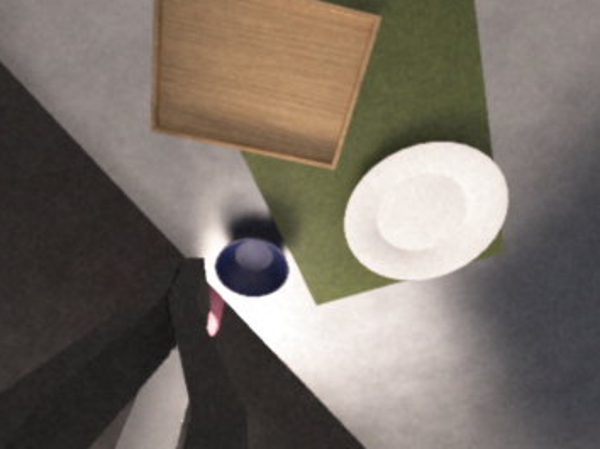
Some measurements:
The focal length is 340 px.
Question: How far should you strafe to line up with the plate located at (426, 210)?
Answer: 20.9cm to the right

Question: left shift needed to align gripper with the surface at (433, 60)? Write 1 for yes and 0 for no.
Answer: 0

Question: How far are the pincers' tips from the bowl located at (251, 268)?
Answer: 37.3cm

